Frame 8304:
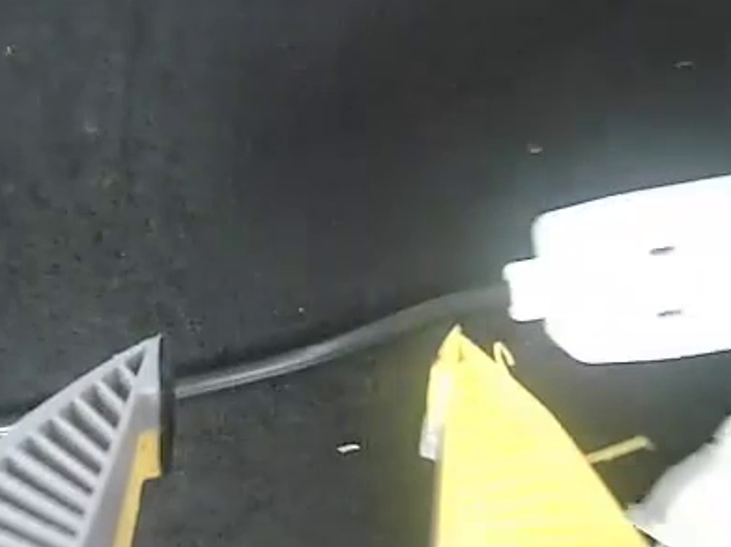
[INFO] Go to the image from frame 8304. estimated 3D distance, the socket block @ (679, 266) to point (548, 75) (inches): 1.8
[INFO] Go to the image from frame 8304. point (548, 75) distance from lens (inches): 6.8
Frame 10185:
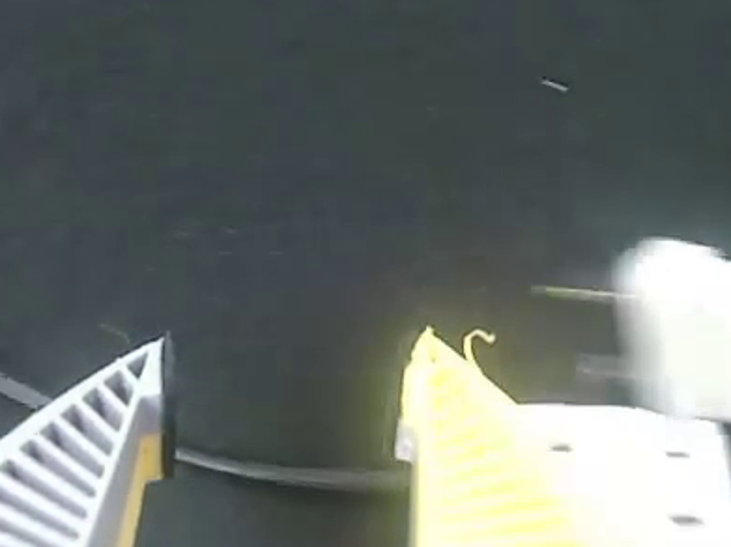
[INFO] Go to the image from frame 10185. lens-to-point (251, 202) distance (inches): 8.4
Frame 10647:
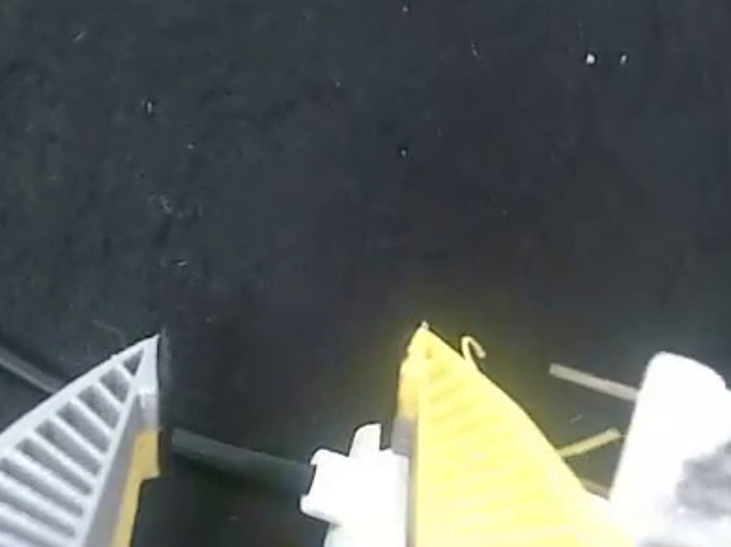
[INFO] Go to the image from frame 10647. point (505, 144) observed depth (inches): 7.5
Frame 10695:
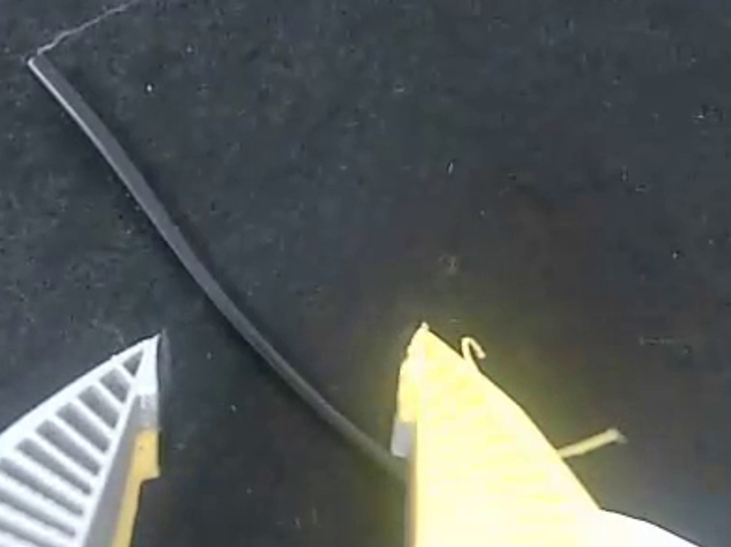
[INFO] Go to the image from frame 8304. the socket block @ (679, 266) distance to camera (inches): 6.1
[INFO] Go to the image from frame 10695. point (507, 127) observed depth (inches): 7.0
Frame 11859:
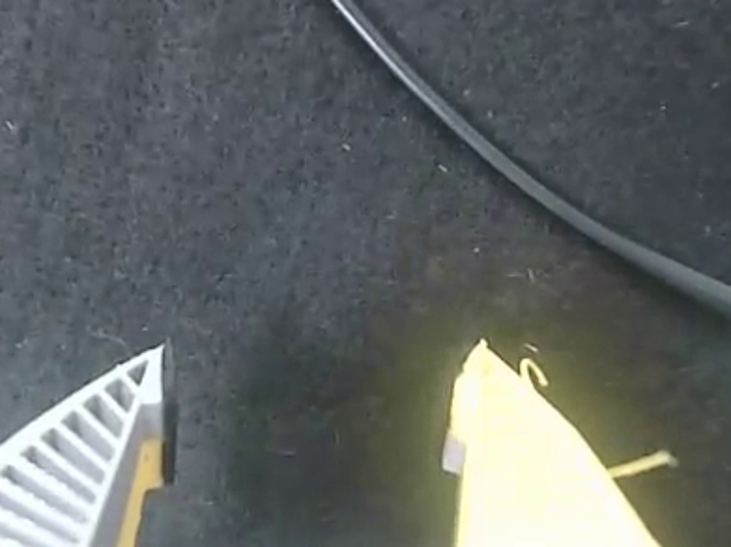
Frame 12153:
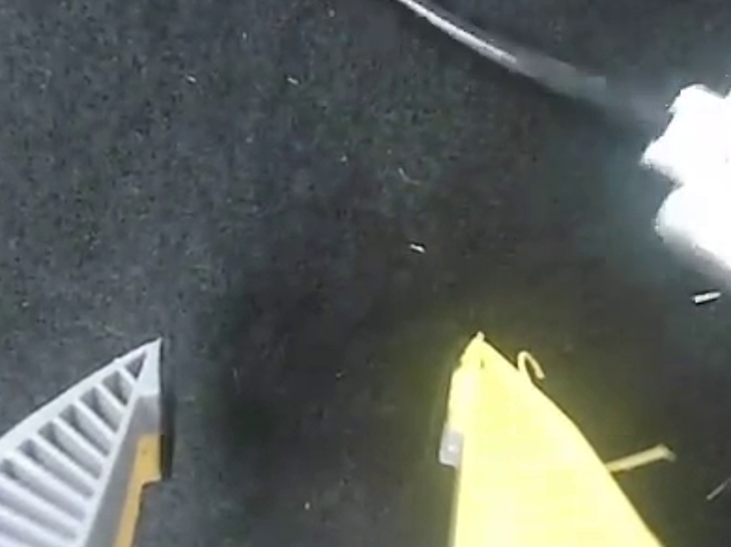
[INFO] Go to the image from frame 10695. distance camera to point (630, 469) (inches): 7.0
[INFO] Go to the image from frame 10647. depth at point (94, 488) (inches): 3.6
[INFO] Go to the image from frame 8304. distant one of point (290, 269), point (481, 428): point (290, 269)
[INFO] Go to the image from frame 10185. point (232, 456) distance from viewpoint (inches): 7.2
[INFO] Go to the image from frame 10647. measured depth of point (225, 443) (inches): 6.1
